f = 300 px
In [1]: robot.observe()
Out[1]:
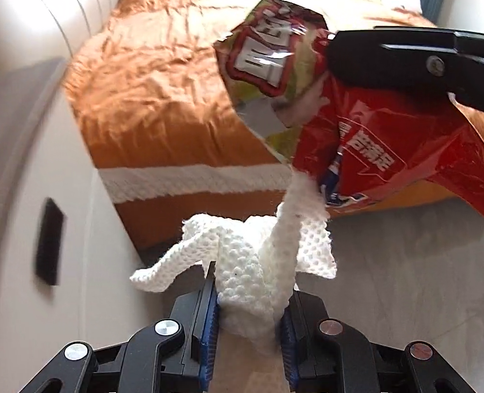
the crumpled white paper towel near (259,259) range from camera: 10.0 cm
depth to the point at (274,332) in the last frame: 9.0 cm
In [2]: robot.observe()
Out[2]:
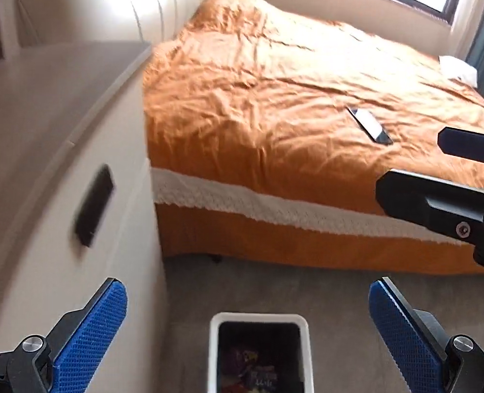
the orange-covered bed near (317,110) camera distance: 79.4 cm
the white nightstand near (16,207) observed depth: 11.6 cm
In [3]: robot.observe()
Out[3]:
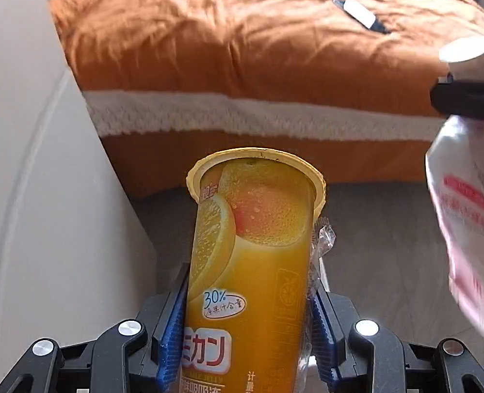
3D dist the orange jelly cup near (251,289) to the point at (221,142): 52.3 cm
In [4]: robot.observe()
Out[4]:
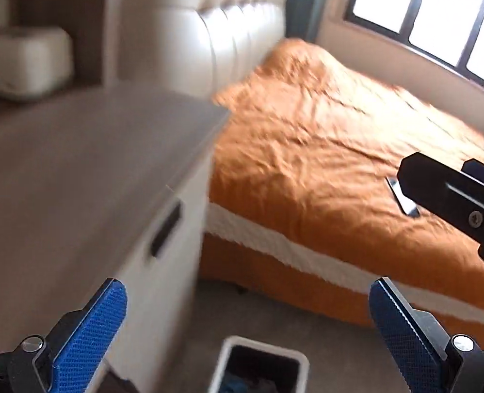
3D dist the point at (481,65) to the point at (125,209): 284.4 cm
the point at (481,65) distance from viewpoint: 173.5 cm
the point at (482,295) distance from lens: 64.3 cm
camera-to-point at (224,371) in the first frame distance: 9.8 cm
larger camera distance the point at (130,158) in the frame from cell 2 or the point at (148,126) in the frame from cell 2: the point at (148,126) in the frame from cell 2
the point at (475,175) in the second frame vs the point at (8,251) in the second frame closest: the point at (8,251) in the second frame
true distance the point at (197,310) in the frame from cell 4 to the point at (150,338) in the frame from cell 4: 56.9 cm
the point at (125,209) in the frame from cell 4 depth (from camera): 22.9 cm
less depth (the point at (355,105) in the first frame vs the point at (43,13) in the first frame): the point at (355,105) in the first frame
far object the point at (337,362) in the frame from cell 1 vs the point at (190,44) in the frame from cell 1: the point at (190,44) in the frame from cell 1
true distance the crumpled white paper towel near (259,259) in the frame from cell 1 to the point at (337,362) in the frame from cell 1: 4.6 cm
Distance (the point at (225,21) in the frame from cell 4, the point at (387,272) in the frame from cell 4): 91.9 cm
